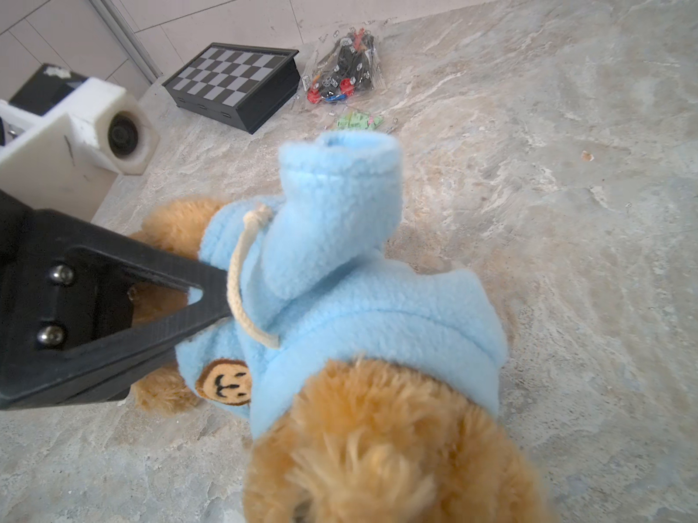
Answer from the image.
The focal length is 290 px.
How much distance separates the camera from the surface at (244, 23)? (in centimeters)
58.5 centimeters.
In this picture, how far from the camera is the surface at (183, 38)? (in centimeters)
63.8 centimeters.
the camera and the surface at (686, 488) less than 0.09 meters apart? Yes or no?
No.
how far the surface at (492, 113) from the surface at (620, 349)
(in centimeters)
23.6 centimeters.
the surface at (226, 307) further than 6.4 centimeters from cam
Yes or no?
Yes.
